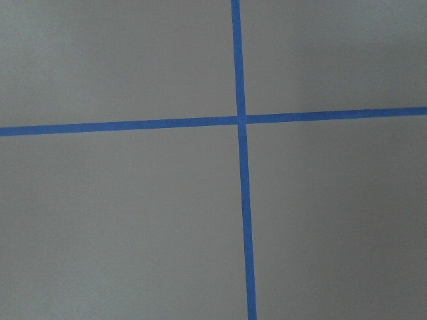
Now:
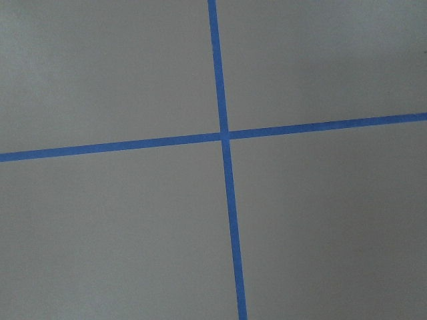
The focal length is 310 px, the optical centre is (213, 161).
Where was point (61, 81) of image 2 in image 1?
[72, 54]
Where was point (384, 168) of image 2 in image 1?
[404, 161]
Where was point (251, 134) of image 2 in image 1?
[269, 119]
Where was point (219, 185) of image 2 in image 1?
[233, 170]
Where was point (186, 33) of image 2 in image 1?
[206, 10]
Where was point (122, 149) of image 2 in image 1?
[134, 128]
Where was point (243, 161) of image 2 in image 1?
[260, 147]
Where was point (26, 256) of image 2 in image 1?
[28, 236]
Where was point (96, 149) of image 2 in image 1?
[106, 128]
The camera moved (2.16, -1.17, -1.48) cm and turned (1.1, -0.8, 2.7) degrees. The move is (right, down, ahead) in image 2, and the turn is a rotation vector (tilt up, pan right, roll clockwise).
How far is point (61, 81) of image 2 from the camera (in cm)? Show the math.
Same point in image 1: (72, 54)
Lens distortion: small
Corrected for the turn = (72, 54) rotated by (-1.1, 0.8, -2.7) degrees = (73, 68)
Disparity in y = 68 - 81 = -13 px
Pixels from centre = 68 - 161 = -93 px
Depth = (focal length · move down - pixels from centre · move ahead) / disparity = (310 · (-1.17) - (-93) · (-1.48)) / (-13) = (-362.7 - 137.64) / (-13) = -500.34 / (-13) = 38.5 cm
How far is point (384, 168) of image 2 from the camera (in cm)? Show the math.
Same point in image 1: (404, 161)
Lens distortion: small
Corrected for the turn = (404, 161) rotated by (-1.1, 0.8, -2.7) degrees = (410, 158)
Disparity in x = 410 - 384 = 26 px
Pixels from centre = 410 - 213 = 197 px
Depth = (focal length · move right - pixels from centre · move ahead) / disparity = (310 · 2.16 - 197 · (-1.48)) / 26 = (669.6 - (-291.56)) / 26 = 961.16 / 26 = 37.0 cm
